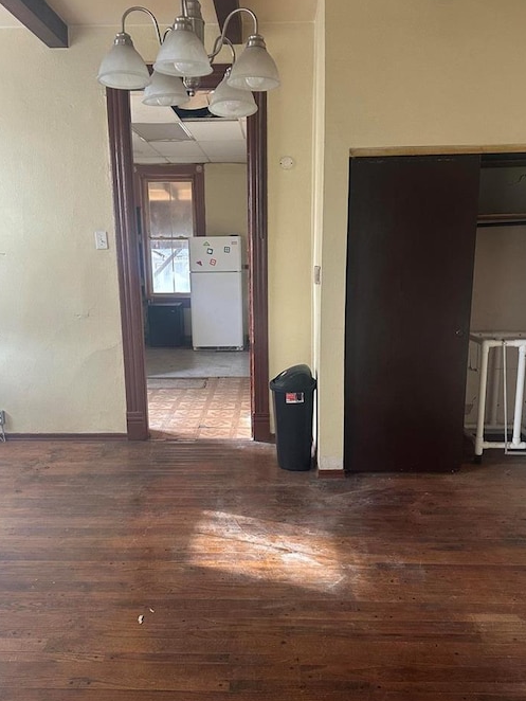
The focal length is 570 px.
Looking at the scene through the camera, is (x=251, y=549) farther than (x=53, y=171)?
No

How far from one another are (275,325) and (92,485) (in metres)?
1.63

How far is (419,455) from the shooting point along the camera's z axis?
11.5 ft

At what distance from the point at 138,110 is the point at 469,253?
11.1ft

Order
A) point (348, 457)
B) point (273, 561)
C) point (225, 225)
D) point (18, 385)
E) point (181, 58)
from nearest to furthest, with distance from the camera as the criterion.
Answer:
point (181, 58)
point (273, 561)
point (348, 457)
point (18, 385)
point (225, 225)

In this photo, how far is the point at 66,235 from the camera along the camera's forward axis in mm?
4002

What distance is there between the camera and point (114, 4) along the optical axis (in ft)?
11.3

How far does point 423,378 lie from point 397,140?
1343 millimetres

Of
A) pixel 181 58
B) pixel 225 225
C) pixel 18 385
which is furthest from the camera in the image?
pixel 225 225

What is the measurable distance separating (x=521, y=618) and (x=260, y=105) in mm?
3268

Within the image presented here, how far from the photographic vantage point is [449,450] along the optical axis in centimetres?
349

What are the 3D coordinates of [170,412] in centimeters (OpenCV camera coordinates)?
(-80, 54, 492)

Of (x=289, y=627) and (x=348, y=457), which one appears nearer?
(x=289, y=627)

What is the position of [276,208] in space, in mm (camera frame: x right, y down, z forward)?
(91, -960, 3927)

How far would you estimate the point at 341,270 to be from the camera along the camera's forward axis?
3.30 meters

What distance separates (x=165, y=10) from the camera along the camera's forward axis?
3.54m

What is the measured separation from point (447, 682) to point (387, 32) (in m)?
3.03

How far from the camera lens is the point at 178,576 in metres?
2.44

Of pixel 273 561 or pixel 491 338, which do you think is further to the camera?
pixel 491 338

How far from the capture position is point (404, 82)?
3120 millimetres

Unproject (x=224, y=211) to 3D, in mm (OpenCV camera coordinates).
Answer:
(-537, -1934, 8069)

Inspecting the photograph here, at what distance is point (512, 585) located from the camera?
2.37 metres

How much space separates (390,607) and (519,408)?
74.6 inches
